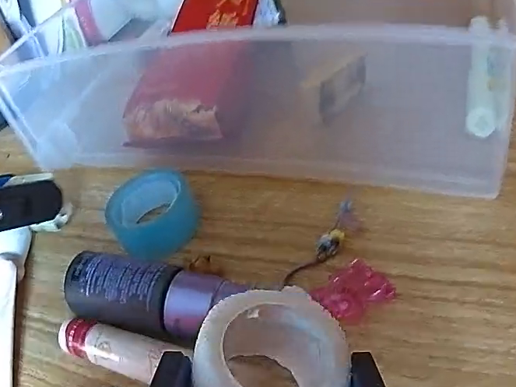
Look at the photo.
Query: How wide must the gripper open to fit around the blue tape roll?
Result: 1.5 inches
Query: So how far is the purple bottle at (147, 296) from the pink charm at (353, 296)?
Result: 2.7 inches
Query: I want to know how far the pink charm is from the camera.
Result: 6.3 inches
